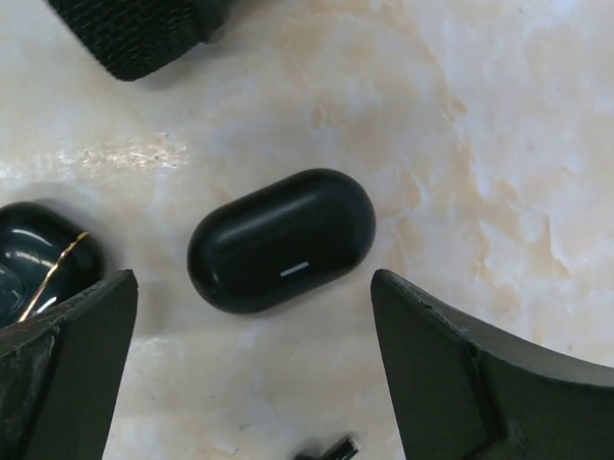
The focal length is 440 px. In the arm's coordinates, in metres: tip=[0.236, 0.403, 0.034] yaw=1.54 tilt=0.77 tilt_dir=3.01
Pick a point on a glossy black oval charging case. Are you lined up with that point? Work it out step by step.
Glossy black oval charging case: pixel (279, 241)
Where the gripper would land, going straight down: (254, 279)
Error right in the image ≈ 0.008 m
Error up in the image ≈ 0.013 m
Image right, in the arm's axes = (cos(yaw), sin(yaw)) = (cos(1.54), sin(1.54)) = (0.031, 1.000)
Image up, in the arm's axes = (-sin(yaw), cos(yaw)) = (-1.000, 0.031)
Move = error right × image right + error up × image up = 0.008 × (0.031, 1.000) + 0.013 × (-1.000, 0.031) = (-0.013, 0.008) m
New position = tip + move = (0.236, 0.403) + (-0.013, 0.008) = (0.223, 0.411) m
Distance to move = √((-0.013)² + 0.008²) = 0.015 m
Lined up (within 0.02 m)? 0.015 < 0.02, so yes
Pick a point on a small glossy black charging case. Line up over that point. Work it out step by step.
Small glossy black charging case: pixel (30, 261)
Where the gripper would land, going straight down: (254, 279)
Error right in the image ≈ -0.071 m
Error up in the image ≈ 0.007 m
Image right, in the arm's axes = (cos(yaw), sin(yaw)) = (cos(1.54), sin(1.54)) = (0.031, 1.000)
Image up, in the arm's axes = (-sin(yaw), cos(yaw)) = (-1.000, 0.031)
Move = error right × image right + error up × image up = -0.071 × (0.031, 1.000) + 0.007 × (-1.000, 0.031) = (-0.009, -0.071) m
New position = tip + move = (0.236, 0.403) + (-0.009, -0.071) = (0.227, 0.332) m
Distance to move = √((-0.009)² + (-0.071)²) = 0.072 m
Lined up already (within 0.02 m)? 0.072 ≥ 0.02, so no
